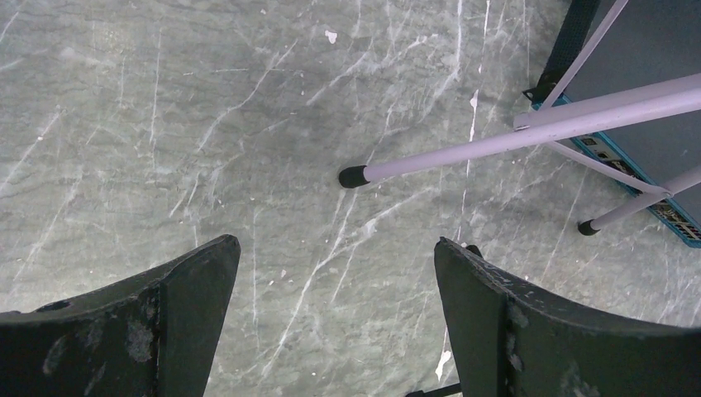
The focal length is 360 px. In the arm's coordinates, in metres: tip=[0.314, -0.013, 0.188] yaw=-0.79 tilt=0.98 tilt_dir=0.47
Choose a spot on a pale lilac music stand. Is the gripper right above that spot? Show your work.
Pale lilac music stand: pixel (663, 99)
Spot straight below the gripper: (258, 225)
Gap right in the image: about 0.200 m
Gap up in the image: about 0.082 m
Image right, in the arm's axes = (cos(yaw), sin(yaw)) = (cos(-0.79), sin(-0.79)) = (0.704, -0.710)
Image up, in the arm's axes = (-sin(yaw), cos(yaw)) = (0.710, 0.704)
Move = gap right * image right + gap up * image up = 0.200 * (0.704, -0.710) + 0.082 * (0.710, 0.704) = (0.199, -0.084) m
Target = tip + move = (0.314, -0.013) + (0.199, -0.084) = (0.513, -0.097) m
Distance to move = sqrt(0.199^2 + (-0.084)^2) = 0.216 m
Lined up (within 0.02 m)? 0.216 >= 0.02, so no
